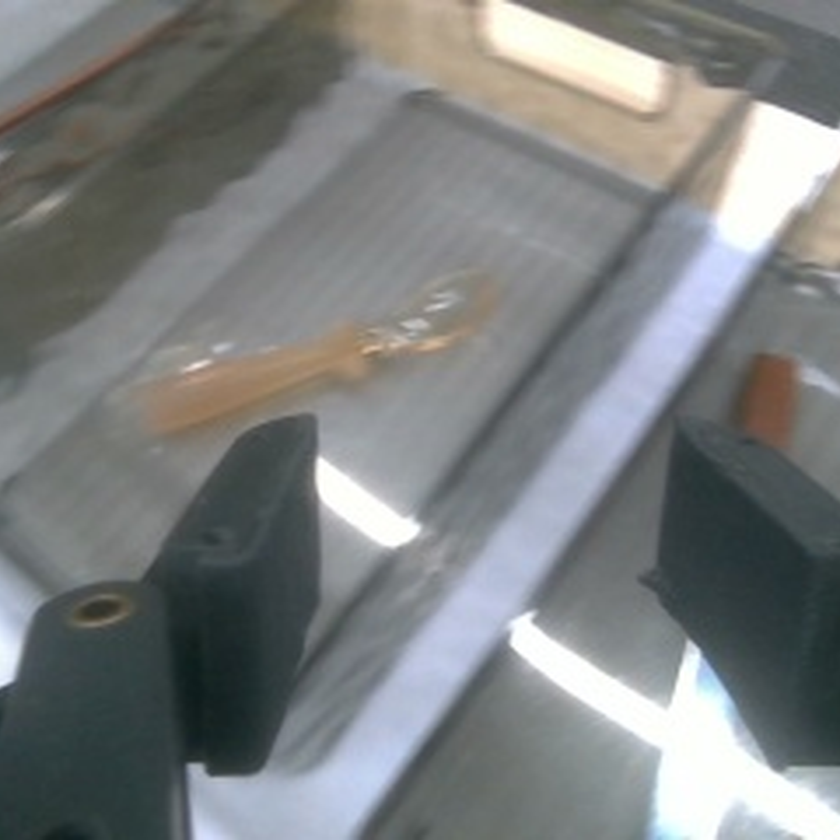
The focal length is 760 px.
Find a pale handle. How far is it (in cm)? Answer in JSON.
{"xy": [190, 397], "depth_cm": 26.2}
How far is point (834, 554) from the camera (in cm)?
6.9
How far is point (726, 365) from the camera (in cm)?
27.1
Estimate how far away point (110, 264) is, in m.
0.269
